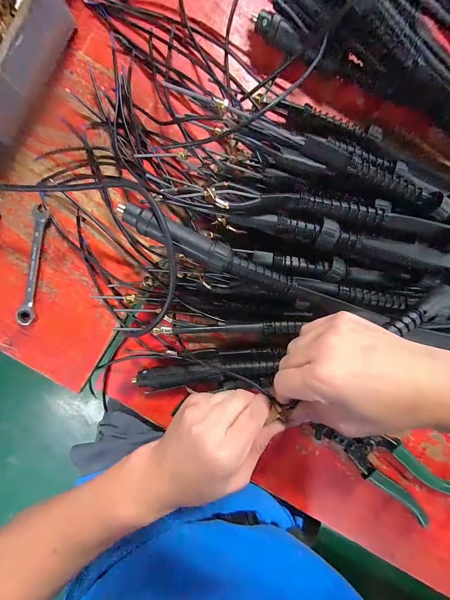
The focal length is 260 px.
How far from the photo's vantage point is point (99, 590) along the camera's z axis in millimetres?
277

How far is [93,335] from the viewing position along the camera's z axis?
0.34 m

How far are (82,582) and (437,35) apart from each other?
76.2cm

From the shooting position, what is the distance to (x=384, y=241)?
0.924ft

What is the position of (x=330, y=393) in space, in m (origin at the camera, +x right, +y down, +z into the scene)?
(0.078, 0.068, 0.190)

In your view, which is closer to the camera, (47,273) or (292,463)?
(47,273)

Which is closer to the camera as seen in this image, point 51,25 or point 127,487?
point 127,487

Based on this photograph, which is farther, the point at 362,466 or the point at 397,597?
the point at 397,597

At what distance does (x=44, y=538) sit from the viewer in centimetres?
23.1

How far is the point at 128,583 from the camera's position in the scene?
28.2 cm

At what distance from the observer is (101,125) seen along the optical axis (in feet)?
1.10

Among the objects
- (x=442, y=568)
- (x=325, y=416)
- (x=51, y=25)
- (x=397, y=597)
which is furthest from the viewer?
(x=397, y=597)

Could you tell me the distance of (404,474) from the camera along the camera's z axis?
36.4cm

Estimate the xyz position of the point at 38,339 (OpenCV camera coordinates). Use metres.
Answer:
(-0.250, 0.053, 0.346)

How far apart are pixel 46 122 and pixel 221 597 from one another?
581mm

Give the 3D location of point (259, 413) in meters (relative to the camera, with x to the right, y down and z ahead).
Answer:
(0.032, 0.105, 0.239)

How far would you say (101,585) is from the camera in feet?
0.92

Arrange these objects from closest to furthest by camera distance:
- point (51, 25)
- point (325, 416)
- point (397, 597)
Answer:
1. point (325, 416)
2. point (51, 25)
3. point (397, 597)

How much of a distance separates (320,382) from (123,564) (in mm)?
318

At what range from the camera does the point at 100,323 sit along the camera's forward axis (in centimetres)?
34.5

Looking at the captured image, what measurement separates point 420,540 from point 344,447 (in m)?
0.20

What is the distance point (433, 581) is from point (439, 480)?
166 mm

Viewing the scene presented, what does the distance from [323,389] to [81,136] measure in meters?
0.40
